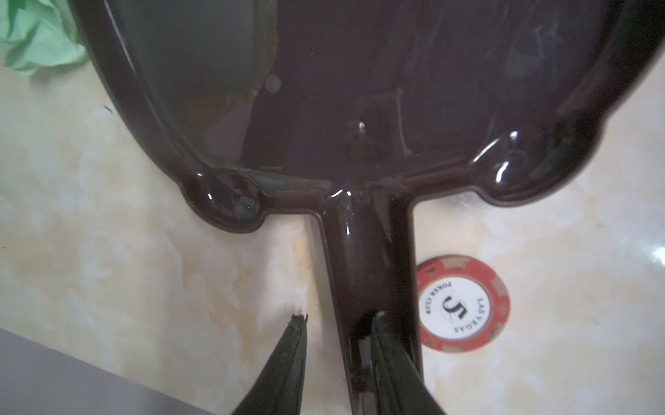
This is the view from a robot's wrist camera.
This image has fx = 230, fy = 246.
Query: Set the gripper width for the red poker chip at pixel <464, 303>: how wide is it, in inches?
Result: 1.3 in
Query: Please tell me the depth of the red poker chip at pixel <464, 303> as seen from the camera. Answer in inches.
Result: 3.5 in
